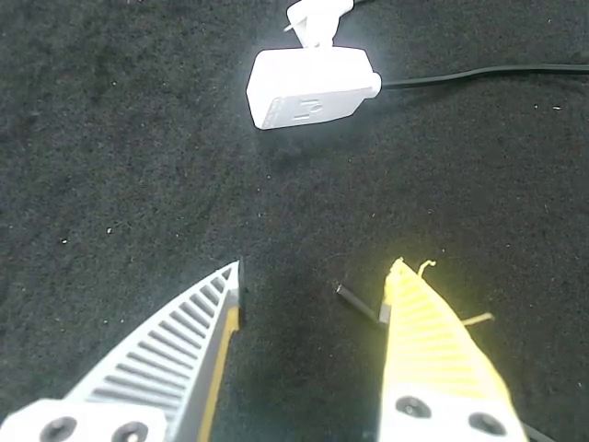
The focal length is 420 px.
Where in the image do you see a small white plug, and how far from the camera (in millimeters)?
(318,19), 202 millimeters

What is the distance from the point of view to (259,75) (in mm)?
173

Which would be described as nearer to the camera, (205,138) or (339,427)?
(339,427)

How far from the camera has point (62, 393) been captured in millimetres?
150

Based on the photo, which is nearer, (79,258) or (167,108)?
(79,258)

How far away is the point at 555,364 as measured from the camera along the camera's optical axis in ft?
0.609

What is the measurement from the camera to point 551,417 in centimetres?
17.8

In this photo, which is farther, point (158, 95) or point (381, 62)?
point (381, 62)

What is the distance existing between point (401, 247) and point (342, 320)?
0.044 metres

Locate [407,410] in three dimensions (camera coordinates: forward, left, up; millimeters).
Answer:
(78, -23, -36)

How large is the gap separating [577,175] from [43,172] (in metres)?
0.258

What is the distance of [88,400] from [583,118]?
0.889 feet

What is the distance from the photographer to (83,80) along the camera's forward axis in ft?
0.625

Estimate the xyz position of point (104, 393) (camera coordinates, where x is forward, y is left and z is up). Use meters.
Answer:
(0.078, 0.033, -0.033)

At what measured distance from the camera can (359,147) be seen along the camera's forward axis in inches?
7.99

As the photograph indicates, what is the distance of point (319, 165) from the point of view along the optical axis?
19.6 cm

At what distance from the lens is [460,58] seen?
232mm
